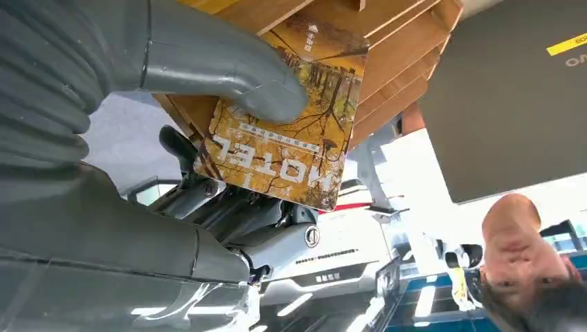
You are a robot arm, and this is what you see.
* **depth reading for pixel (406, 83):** 24.6 centimetres
